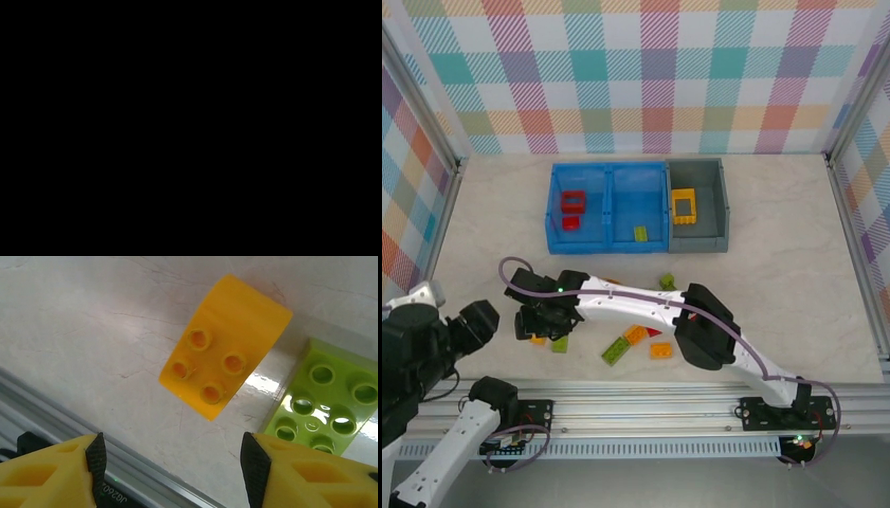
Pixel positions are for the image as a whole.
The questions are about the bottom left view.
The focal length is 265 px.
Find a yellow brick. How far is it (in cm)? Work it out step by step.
Location: (225, 347)
Opposite edges: (180, 399), (260, 293)
Span in pixels = sqrt((260 - 180)^2 + (399 - 293)^2) = 133 px
Physical span ≈ 5.6 cm
Distance = focal length * physical span / span in pixels = 265 * 5.6 / 133 = 11.2 cm
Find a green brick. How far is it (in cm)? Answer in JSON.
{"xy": [326, 400], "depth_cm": 10.9}
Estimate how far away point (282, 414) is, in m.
0.119
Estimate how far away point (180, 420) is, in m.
0.169
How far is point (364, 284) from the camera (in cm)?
10.8
